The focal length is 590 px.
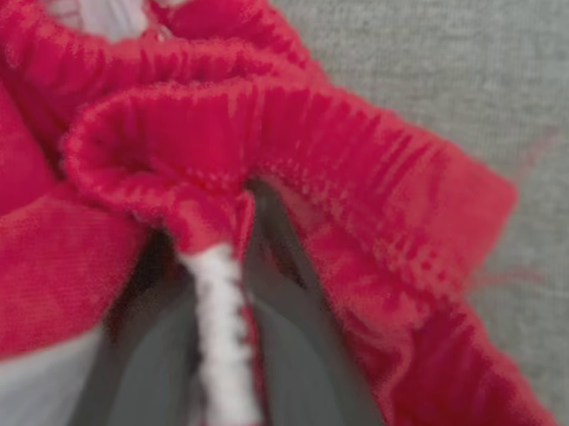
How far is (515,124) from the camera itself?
77 mm

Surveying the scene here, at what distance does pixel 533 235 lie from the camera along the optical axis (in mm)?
77

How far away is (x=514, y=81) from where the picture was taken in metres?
0.078

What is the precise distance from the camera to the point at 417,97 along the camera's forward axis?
77mm

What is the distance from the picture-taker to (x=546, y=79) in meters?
0.078

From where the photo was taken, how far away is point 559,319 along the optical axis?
76 millimetres

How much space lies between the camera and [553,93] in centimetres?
7.7
